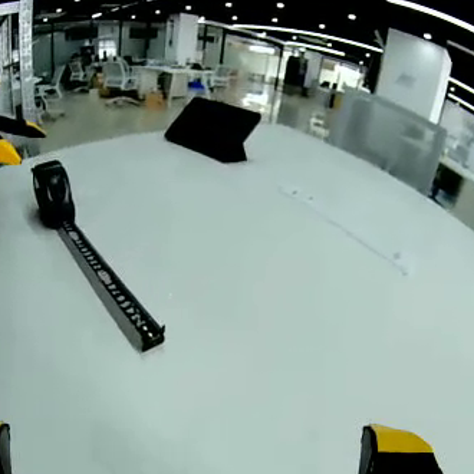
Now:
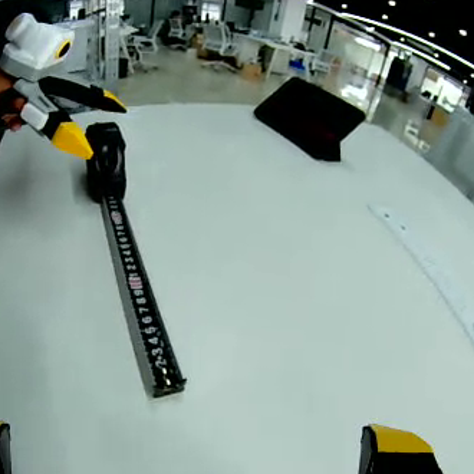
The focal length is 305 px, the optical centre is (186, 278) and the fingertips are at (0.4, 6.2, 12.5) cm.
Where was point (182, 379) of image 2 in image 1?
[161, 330]
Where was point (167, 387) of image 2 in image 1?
[151, 338]
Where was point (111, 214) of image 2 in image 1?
[68, 234]
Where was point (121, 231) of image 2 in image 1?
[81, 244]
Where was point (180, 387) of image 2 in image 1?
[161, 337]
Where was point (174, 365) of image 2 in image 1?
[152, 321]
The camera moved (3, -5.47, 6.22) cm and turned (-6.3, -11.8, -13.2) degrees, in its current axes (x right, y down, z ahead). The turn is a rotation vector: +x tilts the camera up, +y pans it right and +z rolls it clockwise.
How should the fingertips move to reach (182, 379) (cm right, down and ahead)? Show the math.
In image 1: (161, 330)
Lens distortion: small
Without the rotation = (161, 330) rotated by (6.3, 11.8, 13.2) degrees = (216, 296)
Disparity in y = 296 - 379 = -83 px
Pixels from centre = 296 - 278 = 18 px
Depth = (focal length × move down - pixels from centre × move ahead) / disparity = (305 × (-5.47) - 18 × 6.22) / (-83) = (-1668.35 - 111.96) / (-83) = -1780.31 / (-83) = 21.4 cm
Right of the camera ≈ -0.2 cm
Down from the camera ≈ 7.4 cm
From the fingertips = (right, down, depth) - fingertips = (-0.2, 7.4, 21.4) - (0.4, 6.2, 12.5) = (-0.6, 1.2, 8.9) cm
Between the fingers? no
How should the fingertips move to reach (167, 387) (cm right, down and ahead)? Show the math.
In image 1: (151, 338)
Lens distortion: small
Without the rotation = (151, 338) rotated by (6.3, 11.8, 13.2) degrees = (205, 301)
Disparity in y = 301 - 387 = -86 px
Pixels from centre = 301 - 278 = 23 px
Depth = (focal length × move down - pixels from centre × move ahead) / disparity = (305 × (-5.47) - 23 × 6.22) / (-86) = (-1668.35 - 143.06) / (-86) = -1811.41 / (-86) = 21.1 cm
Right of the camera ≈ -1.3 cm
Down from the camera ≈ 7.9 cm
From the fingertips = (right, down, depth) - fingertips = (-1.3, 7.9, 21.1) - (0.4, 6.2, 12.5) = (-1.7, 1.7, 8.6) cm
Between the fingers? no
